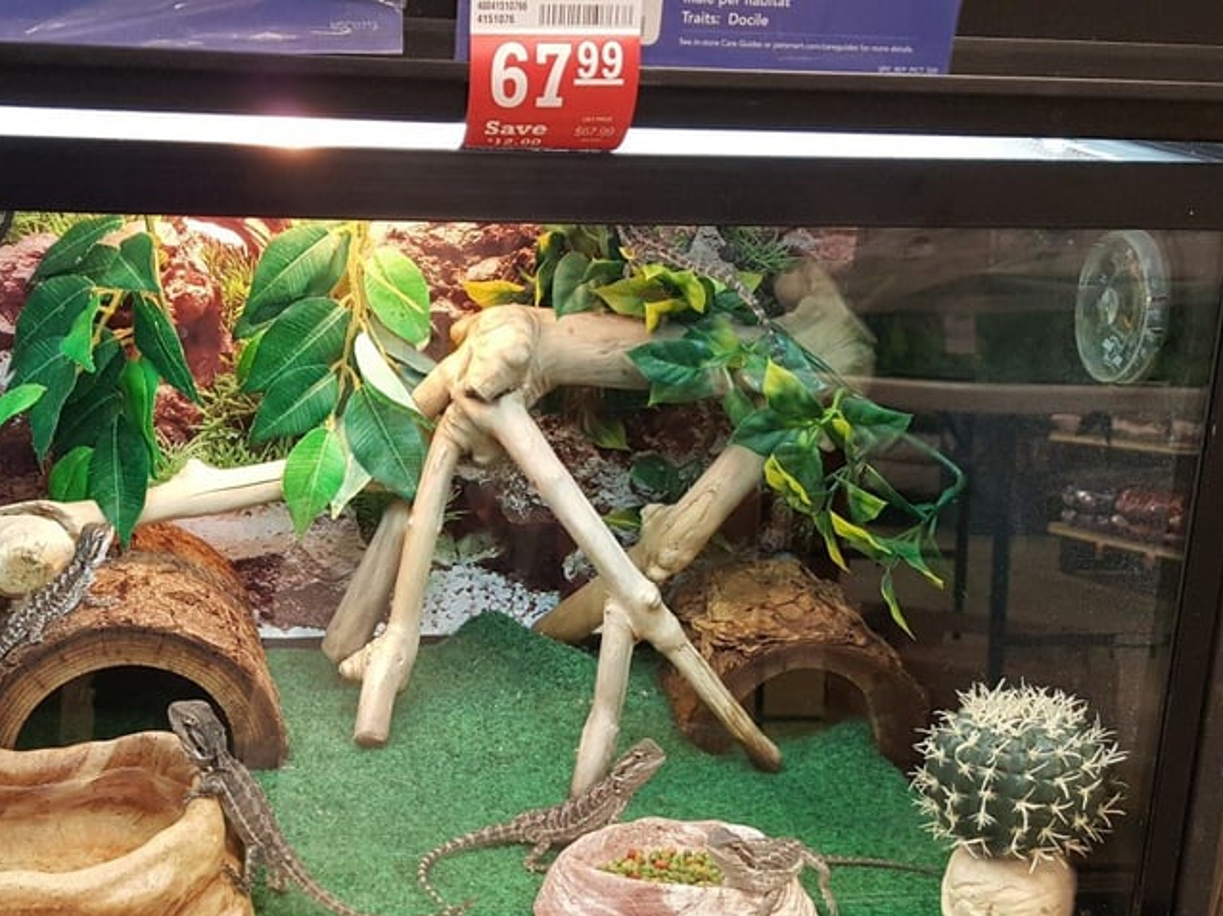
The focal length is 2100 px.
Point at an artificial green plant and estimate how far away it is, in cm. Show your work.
Location: (744, 374)
Edges: (549, 227), (936, 545)
Size in pixels = sqrt((936 - 549)^2 + (545 - 227)^2) = 501 px
Physical size: about 26.8 cm
Depth = focal length * physical size / size in pixels = 2100 * 26.8 / 501 = 112.3 cm
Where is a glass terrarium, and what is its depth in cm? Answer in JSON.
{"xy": [338, 535], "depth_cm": 114.8}
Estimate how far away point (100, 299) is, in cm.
105.7
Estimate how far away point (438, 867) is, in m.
1.11
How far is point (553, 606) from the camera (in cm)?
118.3
